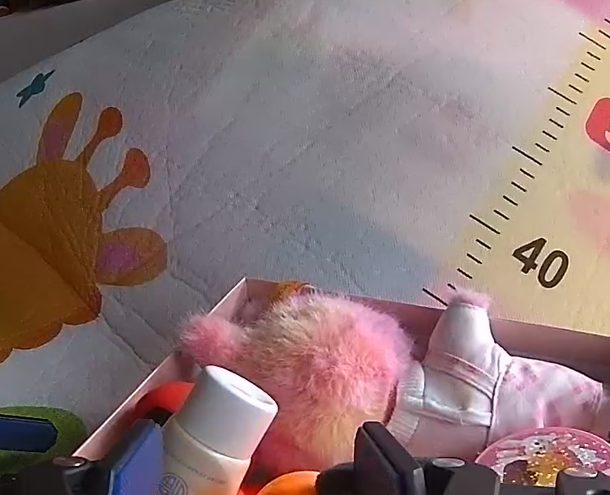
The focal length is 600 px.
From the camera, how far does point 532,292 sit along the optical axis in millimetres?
320

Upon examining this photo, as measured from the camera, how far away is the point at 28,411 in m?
0.33

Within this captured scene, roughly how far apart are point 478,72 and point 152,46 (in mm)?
248

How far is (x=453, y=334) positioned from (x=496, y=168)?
5.56 inches

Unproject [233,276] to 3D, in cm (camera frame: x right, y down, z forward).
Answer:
(-4.5, 1.8, 38.2)

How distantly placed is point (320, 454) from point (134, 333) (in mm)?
214

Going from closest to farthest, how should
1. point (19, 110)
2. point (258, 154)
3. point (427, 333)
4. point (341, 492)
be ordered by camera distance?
point (341, 492) → point (427, 333) → point (258, 154) → point (19, 110)

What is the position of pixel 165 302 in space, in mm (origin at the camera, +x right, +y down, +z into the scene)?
(-93, 36, 396)

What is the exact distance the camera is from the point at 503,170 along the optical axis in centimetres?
34.1

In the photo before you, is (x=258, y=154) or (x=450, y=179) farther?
(x=258, y=154)

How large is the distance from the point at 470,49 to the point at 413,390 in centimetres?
23.5

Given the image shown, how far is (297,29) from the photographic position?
0.39 metres

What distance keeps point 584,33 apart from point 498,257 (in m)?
0.16

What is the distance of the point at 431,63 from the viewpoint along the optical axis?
36.5 cm

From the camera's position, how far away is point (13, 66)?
108.7cm

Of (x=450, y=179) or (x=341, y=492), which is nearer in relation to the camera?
(x=341, y=492)

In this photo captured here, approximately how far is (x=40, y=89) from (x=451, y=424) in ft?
1.49

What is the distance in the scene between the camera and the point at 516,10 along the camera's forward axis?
0.36 m

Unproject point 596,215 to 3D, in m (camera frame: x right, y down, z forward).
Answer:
(0.170, -0.021, 0.323)

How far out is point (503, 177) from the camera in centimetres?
34.0

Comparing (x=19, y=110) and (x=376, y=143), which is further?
(x=19, y=110)

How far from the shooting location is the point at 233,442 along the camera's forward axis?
0.574ft

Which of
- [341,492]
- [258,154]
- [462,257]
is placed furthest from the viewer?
[258,154]
